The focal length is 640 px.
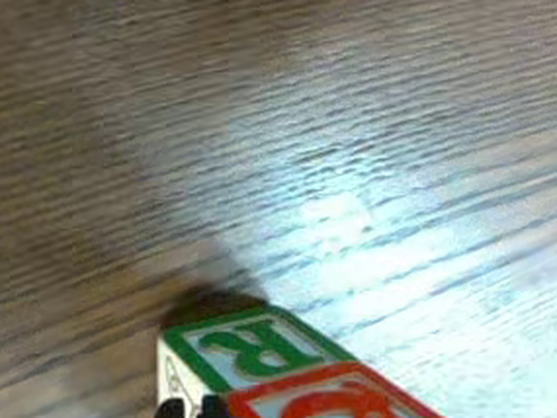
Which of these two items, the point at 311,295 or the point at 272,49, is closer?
the point at 272,49

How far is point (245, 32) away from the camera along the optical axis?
0.123 meters

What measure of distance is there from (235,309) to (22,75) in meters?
0.067

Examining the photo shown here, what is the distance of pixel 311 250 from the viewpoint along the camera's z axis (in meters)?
0.147

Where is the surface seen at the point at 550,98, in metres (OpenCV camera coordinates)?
(0.073, -0.030, 0.182)

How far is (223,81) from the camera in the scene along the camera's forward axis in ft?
0.403

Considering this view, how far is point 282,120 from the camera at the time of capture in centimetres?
13.3

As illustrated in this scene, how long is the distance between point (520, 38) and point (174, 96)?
98 millimetres

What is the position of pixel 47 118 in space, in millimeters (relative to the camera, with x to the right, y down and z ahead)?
(-40, -16, 105)

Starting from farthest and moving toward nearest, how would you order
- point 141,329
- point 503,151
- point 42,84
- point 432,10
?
point 503,151 > point 432,10 > point 141,329 > point 42,84

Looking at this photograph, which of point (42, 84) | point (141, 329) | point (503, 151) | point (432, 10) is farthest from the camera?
point (503, 151)

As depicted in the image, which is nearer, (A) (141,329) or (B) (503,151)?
(A) (141,329)

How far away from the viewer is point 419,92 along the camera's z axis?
15.3cm

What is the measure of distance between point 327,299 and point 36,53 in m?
0.088

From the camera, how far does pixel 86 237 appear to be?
11.5 centimetres

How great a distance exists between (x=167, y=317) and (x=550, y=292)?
0.132m

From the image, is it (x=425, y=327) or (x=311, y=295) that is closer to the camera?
(x=311, y=295)

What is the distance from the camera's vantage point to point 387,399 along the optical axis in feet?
0.351

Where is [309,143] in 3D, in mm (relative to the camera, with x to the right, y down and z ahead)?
(6, -14, 139)

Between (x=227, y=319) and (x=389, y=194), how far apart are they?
0.167 feet

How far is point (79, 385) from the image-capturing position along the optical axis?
0.400 feet

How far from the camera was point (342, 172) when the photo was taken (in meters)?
0.146

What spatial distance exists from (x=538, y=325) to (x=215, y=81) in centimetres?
14.1
